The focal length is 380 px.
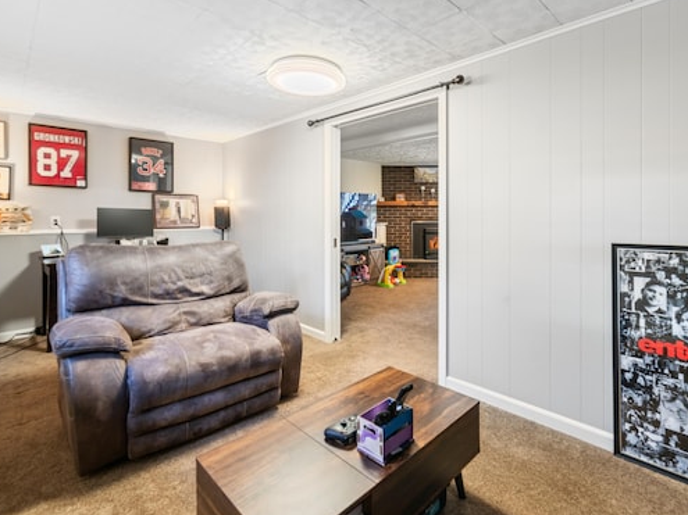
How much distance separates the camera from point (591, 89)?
1.99 meters

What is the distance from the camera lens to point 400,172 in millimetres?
8002

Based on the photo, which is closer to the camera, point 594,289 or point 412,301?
point 594,289

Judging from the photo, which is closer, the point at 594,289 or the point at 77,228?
the point at 594,289

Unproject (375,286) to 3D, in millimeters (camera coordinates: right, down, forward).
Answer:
(601, 525, 7022)

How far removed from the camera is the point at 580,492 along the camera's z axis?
170 cm

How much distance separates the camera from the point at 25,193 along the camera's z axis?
3.97 meters

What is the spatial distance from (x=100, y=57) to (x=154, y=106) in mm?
1098

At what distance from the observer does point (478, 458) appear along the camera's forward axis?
196 cm

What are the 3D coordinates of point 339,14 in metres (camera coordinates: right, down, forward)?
(-0.02, -1.29, 2.00)

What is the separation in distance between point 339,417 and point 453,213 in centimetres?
164

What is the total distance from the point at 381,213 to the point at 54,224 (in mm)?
5452

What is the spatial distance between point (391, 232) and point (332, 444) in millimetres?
6803

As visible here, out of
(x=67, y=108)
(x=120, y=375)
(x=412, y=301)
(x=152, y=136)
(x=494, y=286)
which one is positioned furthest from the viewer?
(x=412, y=301)

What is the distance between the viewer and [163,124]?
4.36 metres

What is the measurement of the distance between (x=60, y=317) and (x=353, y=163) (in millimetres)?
5705

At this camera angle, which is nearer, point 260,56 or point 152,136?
point 260,56

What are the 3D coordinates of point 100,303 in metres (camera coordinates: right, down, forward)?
(-1.50, 0.28, 2.45)

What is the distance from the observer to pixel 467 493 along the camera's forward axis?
1719 mm

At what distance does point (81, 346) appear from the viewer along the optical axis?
1846mm

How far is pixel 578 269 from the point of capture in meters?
2.09

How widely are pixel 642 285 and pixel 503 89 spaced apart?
1.37 m

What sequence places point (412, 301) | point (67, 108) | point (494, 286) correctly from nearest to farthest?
point (494, 286) < point (67, 108) < point (412, 301)
